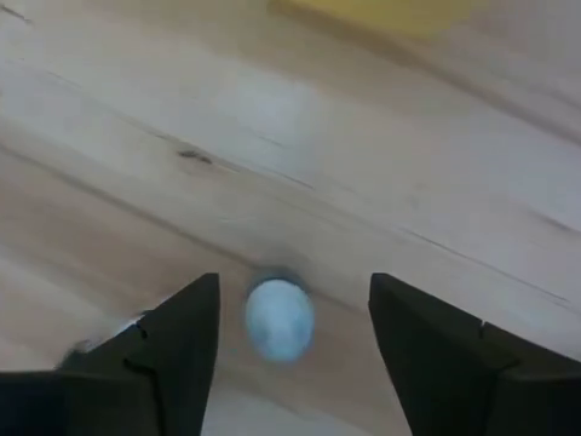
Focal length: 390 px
Prompt: More than 200 mm between the camera and the pale bottle cap at (277, 317)? Return a boolean.
Response: False

Prompt: More than 60 mm between the camera and the surface at (225, 323)? Return a boolean.
Response: True

Prompt: More than 60 mm between the camera and the surface at (165, 84)? Return a boolean.
Response: True

